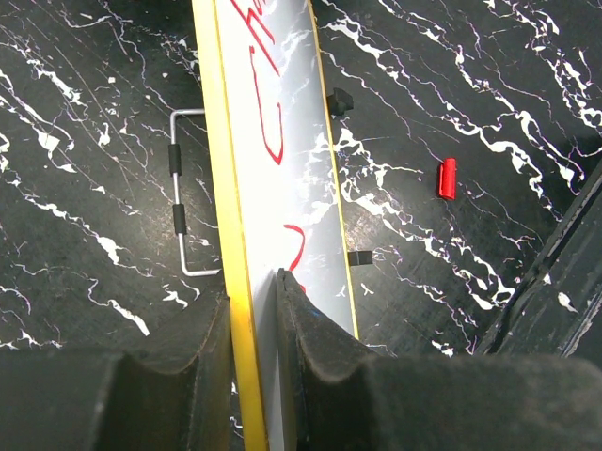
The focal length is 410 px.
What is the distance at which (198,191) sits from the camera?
0.371 metres

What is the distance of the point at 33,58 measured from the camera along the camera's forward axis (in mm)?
342

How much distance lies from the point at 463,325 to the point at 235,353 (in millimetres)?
369

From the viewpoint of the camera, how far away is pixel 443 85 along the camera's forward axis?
1.469ft

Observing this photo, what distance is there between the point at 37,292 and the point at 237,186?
1.001ft

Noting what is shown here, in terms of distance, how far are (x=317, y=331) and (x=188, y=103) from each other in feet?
1.100

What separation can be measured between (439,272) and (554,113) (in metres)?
0.230

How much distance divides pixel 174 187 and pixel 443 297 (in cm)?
28.8

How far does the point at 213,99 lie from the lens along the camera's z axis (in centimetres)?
11.6

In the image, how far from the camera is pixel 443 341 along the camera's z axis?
1.387 feet

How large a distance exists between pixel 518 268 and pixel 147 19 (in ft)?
1.487

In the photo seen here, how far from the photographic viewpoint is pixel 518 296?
44.9 centimetres

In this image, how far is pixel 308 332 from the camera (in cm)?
9.0

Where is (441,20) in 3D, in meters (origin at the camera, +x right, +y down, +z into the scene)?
(0.150, -0.222, 0.454)

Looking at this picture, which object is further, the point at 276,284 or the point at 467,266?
the point at 467,266

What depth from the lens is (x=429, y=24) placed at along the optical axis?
450mm

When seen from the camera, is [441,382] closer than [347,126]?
Yes

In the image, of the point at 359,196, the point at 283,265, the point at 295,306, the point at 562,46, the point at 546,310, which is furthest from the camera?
the point at 562,46

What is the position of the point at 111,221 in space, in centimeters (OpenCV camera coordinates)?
(-17.0, -0.4, 34.8)

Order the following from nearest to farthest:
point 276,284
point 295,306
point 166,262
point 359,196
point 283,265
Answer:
1. point 295,306
2. point 276,284
3. point 283,265
4. point 166,262
5. point 359,196

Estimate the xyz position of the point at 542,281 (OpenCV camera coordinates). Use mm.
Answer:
(257, 60, 458)

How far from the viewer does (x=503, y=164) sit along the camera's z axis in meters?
0.458

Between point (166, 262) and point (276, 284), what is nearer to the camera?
point (276, 284)
